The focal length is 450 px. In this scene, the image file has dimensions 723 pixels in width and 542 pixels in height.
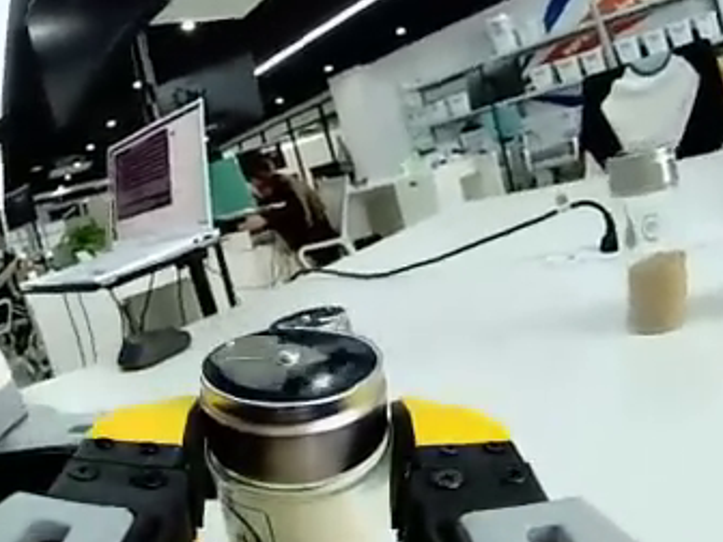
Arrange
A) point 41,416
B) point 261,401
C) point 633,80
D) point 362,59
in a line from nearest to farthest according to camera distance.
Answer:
point 261,401
point 41,416
point 633,80
point 362,59

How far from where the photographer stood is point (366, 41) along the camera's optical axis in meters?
5.446

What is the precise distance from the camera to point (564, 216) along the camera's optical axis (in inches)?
27.77

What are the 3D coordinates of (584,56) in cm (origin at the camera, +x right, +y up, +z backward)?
(249.7, 216.7, -409.6)

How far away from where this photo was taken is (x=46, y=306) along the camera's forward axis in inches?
62.89

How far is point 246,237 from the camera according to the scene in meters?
2.285

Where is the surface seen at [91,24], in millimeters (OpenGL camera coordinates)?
(-503, 453, -650)

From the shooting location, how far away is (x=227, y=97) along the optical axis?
1856mm

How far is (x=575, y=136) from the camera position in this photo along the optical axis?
4.324 meters

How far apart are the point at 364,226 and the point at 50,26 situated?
12.068 feet

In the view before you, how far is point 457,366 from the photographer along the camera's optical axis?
0.334m

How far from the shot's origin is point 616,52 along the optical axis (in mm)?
3791

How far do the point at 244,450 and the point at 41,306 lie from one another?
2.004 meters

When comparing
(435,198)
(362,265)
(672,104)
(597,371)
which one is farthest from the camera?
(435,198)

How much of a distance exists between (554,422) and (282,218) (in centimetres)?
224.4

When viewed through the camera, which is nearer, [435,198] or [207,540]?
[207,540]

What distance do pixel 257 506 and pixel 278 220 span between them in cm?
233.9

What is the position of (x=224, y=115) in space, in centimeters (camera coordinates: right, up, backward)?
(-60.0, 68.5, -185.8)

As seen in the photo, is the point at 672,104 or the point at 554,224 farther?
the point at 672,104

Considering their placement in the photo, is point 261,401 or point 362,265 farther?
point 362,265

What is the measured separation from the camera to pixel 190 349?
52.3 cm

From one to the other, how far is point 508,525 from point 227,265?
77.38 inches

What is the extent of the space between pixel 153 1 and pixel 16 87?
14.567 ft
